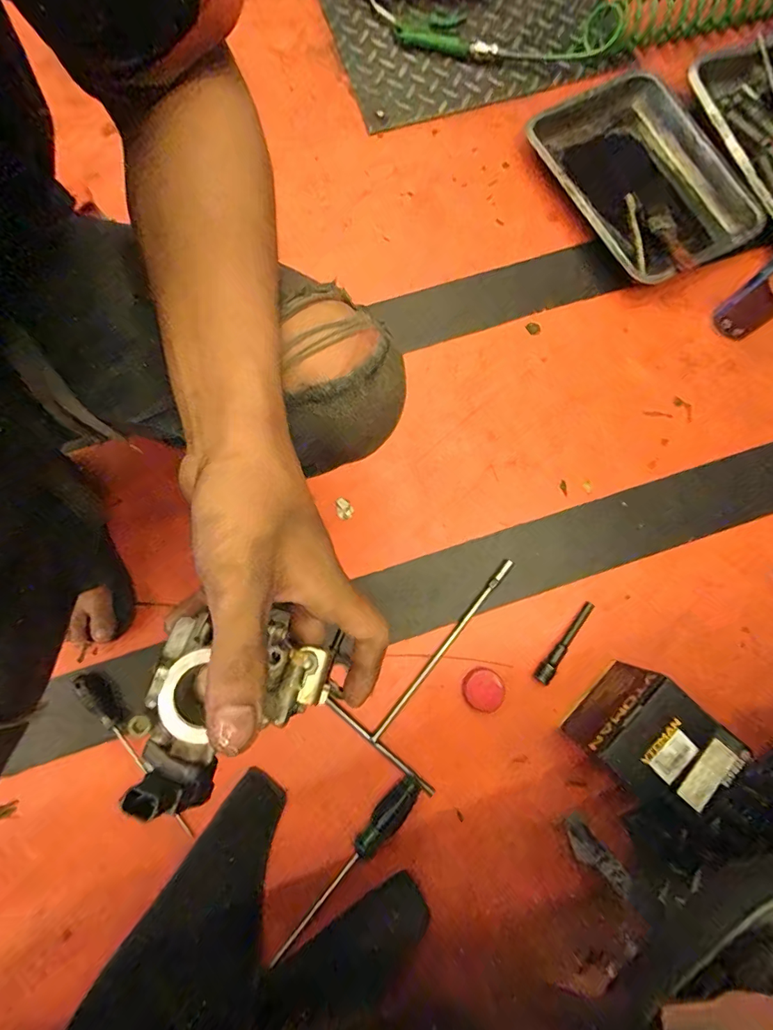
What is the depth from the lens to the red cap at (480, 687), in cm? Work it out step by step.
Edge pixels: (484, 667), (484, 713)
True size across the view ≈ 6.1 cm
Size in the image = 713 - 667 = 46 px
Focal length ≈ 430 px
Depth = focal length × true size / size in the image = 430 × 6.1 / 46 = 57.0 cm
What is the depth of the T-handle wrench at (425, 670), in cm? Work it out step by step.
Edge pixels: (511, 560), (429, 796)
True size across the view ≈ 33.5 cm
Size in the image = √((511 - 429)² + (796 - 560)²) = 250 px
Depth = focal length × true size / size in the image = 430 × 33.5 / 250 = 57.6 cm
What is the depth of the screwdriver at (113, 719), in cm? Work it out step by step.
Edge pixels: (78, 676), (194, 835)
True size across the view ≈ 24.7 cm
Size in the image = √((194 - 78)² + (835 - 676)²) = 197 px
Depth = focal length × true size / size in the image = 430 × 24.7 / 197 = 53.9 cm
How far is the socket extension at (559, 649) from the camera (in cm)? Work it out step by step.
Edge pixels: (589, 602), (538, 683)
True size across the view ≈ 12.8 cm
Size in the image = √((589 - 538)² + (683 - 602)²) = 96 px
Depth = focal length × true size / size in the image = 430 × 12.8 / 96 = 57.3 cm
